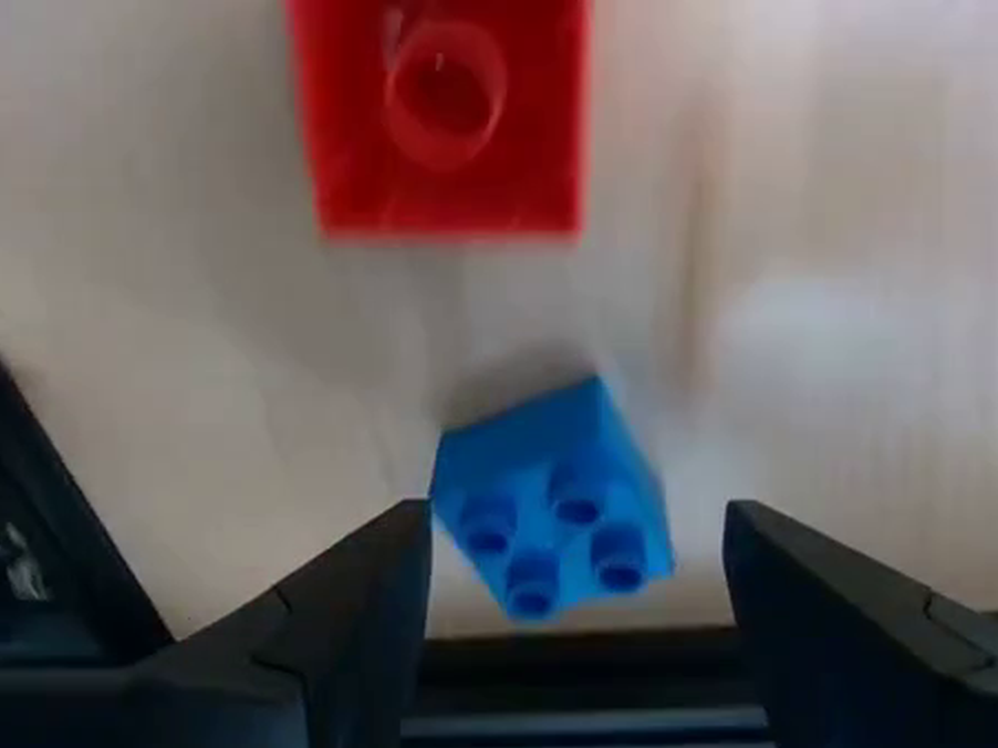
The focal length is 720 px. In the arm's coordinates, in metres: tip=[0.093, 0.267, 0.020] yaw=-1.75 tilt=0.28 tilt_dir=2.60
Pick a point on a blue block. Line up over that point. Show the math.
Blue block: at (543, 494)
Spot straight below the gripper: (580, 518)
Gap right in the picture ≈ -0.005 m
Gap up in the picture ≈ 0.002 m
Picture right, in the arm's axes = (cos(yaw), sin(yaw)) = (cos(-1.75), sin(-1.75)) = (-0.178, -0.984)
Picture up, in the arm's axes = (-sin(yaw), cos(yaw)) = (0.984, -0.178)
Move = gap right × picture right + gap up × picture up = -0.005 × (-0.178, -0.984) + 0.002 × (0.984, -0.178) = (0.003, 0.005) m
Target = tip + move = (0.093, 0.267) + (0.003, 0.005) = (0.096, 0.272) m
Length of the move = √(0.003² + 0.005²) = 0.006 m
Lined up before moving (within 0.02 m)? 0.006 < 0.02, so yes
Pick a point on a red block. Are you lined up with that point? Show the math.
Red block: at (441, 78)
Spot straight below the gripper: (580, 518)
Gap right in the picture ≈ -0.017 m
Gap up in the picture ≈ 0.062 m
Picture right, in the arm's axes = (cos(yaw), sin(yaw)) = (cos(-1.75), sin(-1.75)) = (-0.178, -0.984)
Picture up, in the arm's axes = (-sin(yaw), cos(yaw)) = (0.984, -0.178)
Move = gap right × picture right + gap up × picture up = -0.017 × (-0.178, -0.984) + 0.062 × (0.984, -0.178) = (0.064, 0.006) m
Target = tip + move = (0.093, 0.267) + (0.064, 0.006) = (0.157, 0.273) m
Length of the move = √(0.064² + 0.006²) = 0.064 m
Lined up (within 0.02 m)? 0.064 ≥ 0.02, so no
